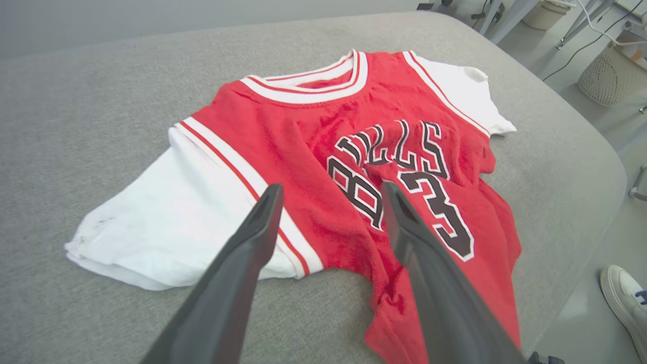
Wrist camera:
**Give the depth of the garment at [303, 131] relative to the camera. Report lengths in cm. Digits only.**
22.0

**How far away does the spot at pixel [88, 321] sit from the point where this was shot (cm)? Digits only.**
12.9

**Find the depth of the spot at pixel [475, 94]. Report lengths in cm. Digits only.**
31.7

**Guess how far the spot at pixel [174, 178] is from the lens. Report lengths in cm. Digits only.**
18.1

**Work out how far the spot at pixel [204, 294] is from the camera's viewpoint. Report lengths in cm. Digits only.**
6.1

